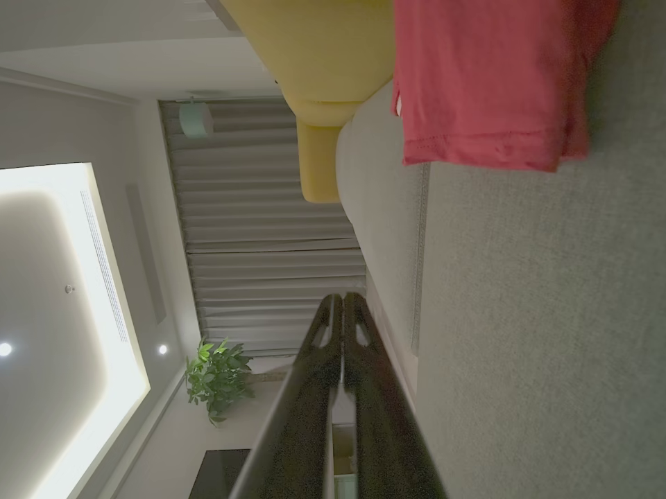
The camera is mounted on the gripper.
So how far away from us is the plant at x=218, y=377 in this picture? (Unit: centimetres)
It's roughly 333.4 cm from the lens.

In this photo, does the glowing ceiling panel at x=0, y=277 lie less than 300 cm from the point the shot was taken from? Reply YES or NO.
YES

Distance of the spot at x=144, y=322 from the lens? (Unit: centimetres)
Its depth is about 348.0 cm.

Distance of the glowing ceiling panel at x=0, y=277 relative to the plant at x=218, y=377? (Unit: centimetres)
Straight line: 190.3 cm.

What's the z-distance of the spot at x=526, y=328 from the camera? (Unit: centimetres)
Maybe 18.0 cm.

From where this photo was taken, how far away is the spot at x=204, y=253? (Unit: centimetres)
The camera is 390.9 cm from the spot at x=204, y=253.

